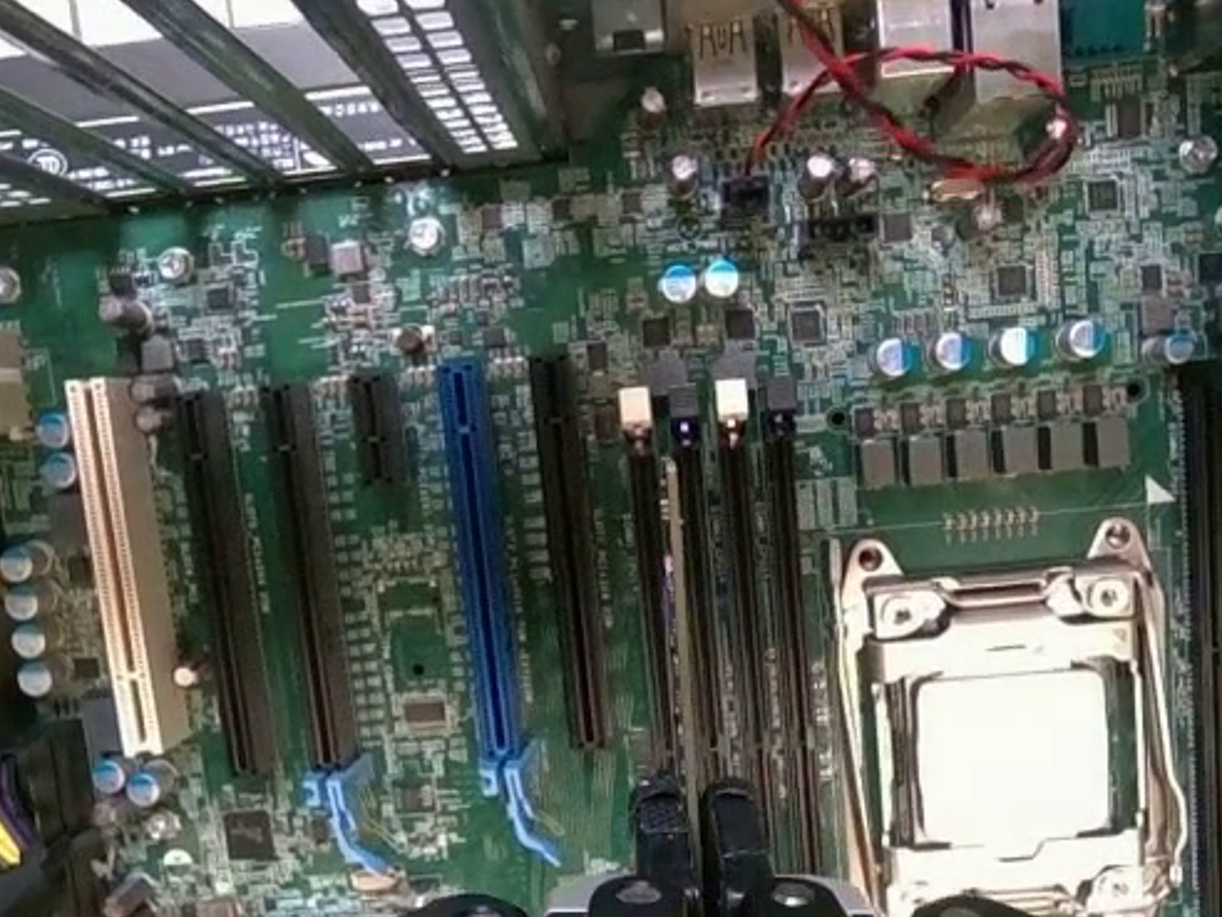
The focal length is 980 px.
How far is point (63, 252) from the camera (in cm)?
22.3
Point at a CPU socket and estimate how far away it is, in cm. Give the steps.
Position in the image: (1004, 692)
Opposite edges: (848, 753), (1167, 728)
Apparent size = √((1167 - 848)² + (753 - 728)²) = 320 px
Real size ≈ 7.4 cm
Distance from the camera = focal length · real size / apparent size = 980 · 7.4 / 320 = 22.7 cm
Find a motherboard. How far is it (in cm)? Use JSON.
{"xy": [448, 505], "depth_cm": 22.7}
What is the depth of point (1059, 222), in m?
0.21
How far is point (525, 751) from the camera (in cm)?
22.9
